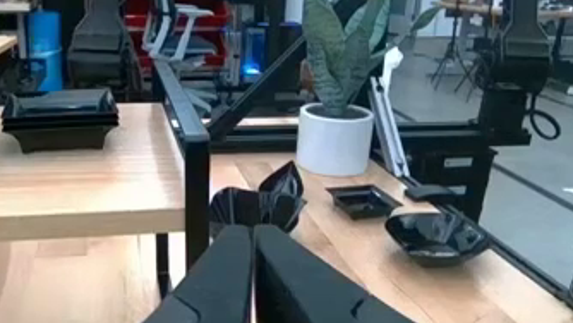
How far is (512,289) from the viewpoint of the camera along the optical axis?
499mm

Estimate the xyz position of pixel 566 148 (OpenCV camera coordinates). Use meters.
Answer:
(1.662, -0.078, 3.610)

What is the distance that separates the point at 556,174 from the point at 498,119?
8.222 ft

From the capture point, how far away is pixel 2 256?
1.556 feet

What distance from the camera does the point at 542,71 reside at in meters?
0.846

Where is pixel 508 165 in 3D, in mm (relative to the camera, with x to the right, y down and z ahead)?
(1181, 23, 3207)

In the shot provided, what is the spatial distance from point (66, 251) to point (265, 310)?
454 mm

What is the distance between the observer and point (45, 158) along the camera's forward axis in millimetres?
285

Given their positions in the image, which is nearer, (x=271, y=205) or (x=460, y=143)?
(x=271, y=205)

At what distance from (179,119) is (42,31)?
11.489 ft

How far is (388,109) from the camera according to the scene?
74.4cm

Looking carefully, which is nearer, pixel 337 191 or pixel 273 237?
pixel 273 237

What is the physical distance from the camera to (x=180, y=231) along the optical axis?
0.245 m

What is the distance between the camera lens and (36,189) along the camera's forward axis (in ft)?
0.809

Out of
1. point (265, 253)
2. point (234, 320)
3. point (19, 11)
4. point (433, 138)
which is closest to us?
point (234, 320)

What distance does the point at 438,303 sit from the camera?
0.468 meters

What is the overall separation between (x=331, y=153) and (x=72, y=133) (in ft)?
1.457

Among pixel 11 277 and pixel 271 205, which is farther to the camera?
pixel 271 205

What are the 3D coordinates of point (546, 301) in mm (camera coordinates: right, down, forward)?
(207, 113, 484)

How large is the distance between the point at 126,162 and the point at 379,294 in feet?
0.872

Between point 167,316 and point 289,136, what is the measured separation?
73.3 cm

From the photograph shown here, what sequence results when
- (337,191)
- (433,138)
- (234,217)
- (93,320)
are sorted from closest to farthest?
1. (93,320)
2. (234,217)
3. (337,191)
4. (433,138)

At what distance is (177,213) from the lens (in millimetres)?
242
